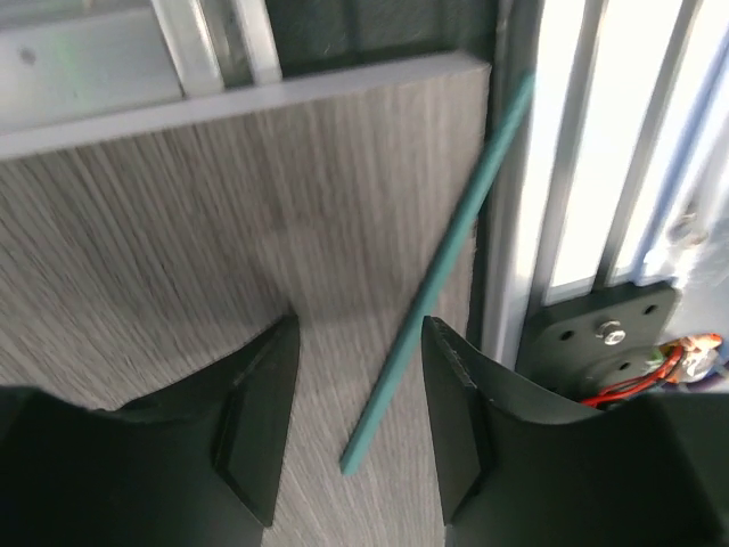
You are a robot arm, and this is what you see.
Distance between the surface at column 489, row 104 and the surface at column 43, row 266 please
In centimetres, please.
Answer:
13.2
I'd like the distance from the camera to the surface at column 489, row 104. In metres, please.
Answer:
0.135
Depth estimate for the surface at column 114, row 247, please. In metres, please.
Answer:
0.116
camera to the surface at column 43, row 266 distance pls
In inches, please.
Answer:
4.5
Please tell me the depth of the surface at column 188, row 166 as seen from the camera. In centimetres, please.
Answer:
10.8
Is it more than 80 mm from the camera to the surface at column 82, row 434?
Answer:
no
